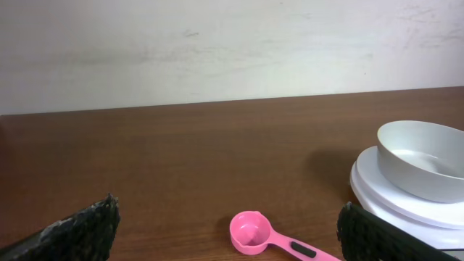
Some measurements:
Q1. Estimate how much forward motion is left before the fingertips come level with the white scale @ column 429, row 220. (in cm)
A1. ~11.1 cm.

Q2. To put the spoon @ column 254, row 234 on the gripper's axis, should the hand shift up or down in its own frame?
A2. Down.

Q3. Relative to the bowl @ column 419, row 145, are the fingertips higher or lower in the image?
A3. Lower.

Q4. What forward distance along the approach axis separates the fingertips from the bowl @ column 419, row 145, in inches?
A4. ~8.4 in.

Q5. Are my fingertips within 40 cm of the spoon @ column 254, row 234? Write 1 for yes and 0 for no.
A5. 1

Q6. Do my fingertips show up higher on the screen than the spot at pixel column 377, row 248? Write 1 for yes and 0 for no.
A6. 1.

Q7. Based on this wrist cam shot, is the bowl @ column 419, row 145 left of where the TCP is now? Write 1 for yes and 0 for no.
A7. 0

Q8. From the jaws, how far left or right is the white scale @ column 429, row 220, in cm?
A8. Right 21.0 cm.

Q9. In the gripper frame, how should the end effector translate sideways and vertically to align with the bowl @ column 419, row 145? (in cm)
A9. Right 26.2 cm; down 9.0 cm.

